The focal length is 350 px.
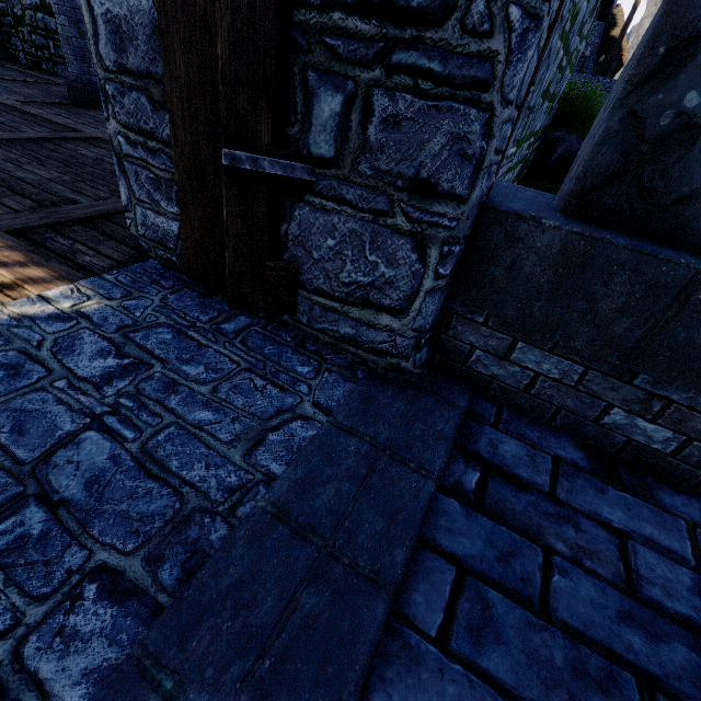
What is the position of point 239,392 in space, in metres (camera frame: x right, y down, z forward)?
(-0.58, 0.22, 1.82)

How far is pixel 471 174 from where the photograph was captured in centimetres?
145

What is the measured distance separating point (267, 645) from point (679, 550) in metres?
1.80

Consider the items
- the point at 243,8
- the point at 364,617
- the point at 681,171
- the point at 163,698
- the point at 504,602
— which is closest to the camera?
the point at 163,698

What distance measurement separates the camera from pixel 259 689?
38.0 inches

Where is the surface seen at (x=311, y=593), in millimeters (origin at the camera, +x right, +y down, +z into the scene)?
(-129, 806, 1165)

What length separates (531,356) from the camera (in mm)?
1963

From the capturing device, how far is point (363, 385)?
2023 mm

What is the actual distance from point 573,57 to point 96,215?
7023 millimetres

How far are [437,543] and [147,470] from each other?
3.94 ft

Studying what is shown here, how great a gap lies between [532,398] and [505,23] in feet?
5.71

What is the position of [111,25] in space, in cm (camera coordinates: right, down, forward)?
(-128, -173, 187)

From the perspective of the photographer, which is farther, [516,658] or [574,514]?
[574,514]

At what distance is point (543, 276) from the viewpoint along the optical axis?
1.74 meters

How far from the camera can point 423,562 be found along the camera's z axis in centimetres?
135

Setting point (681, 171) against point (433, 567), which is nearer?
point (433, 567)

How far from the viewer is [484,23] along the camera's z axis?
46.7 inches

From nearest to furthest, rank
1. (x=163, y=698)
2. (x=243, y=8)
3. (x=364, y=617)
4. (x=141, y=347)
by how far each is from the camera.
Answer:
1. (x=163, y=698)
2. (x=364, y=617)
3. (x=243, y=8)
4. (x=141, y=347)

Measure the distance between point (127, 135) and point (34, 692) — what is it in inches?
103

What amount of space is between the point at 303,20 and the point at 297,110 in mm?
307

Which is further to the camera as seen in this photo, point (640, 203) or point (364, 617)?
point (640, 203)

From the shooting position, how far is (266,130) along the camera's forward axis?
162 cm

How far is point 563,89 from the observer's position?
6457 mm
